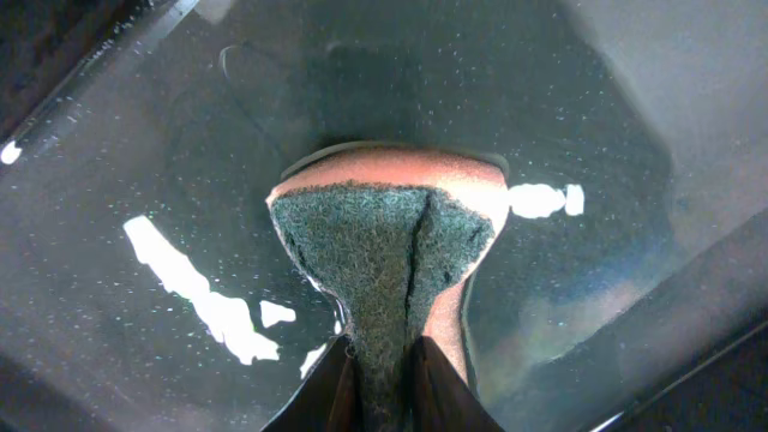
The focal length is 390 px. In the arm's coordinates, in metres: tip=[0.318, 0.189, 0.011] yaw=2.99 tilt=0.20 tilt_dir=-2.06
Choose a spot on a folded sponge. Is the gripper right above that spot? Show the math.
Folded sponge: at (384, 240)
Where the gripper would land: (378, 320)
Offset right in the picture ≈ 0.000 m
Offset up in the picture ≈ 0.033 m
Picture right, in the arm's axes = (cos(yaw), sin(yaw)) = (cos(2.99), sin(2.99)) = (-0.989, 0.151)
Picture up, in the arm's axes = (-sin(yaw), cos(yaw)) = (-0.151, -0.989)
Move = offset right × picture right + offset up × picture up = 0.000 × (-0.989, 0.151) + 0.033 × (-0.151, -0.989) = (-0.005, -0.033) m
Target = tip + move = (0.318, 0.189) + (-0.005, -0.033) = (0.313, 0.156) m
Length of the move = √((-0.005)² + (-0.033)²) = 0.033 m
Lined up (within 0.02 m)? 0.033 ≥ 0.02, so no
